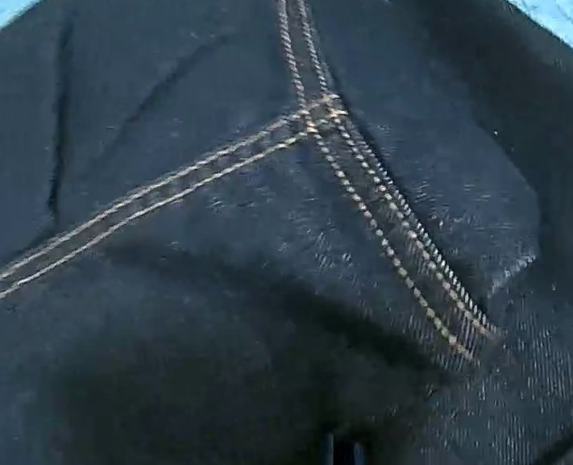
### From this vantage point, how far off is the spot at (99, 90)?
18.2 centimetres

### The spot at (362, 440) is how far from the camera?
11.0 centimetres

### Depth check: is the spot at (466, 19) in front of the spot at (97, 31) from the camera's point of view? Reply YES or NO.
YES

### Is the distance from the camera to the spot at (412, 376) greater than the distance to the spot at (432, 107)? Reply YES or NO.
NO

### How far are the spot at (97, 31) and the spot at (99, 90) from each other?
3.9 centimetres

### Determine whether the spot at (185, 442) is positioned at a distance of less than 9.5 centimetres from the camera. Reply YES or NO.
NO

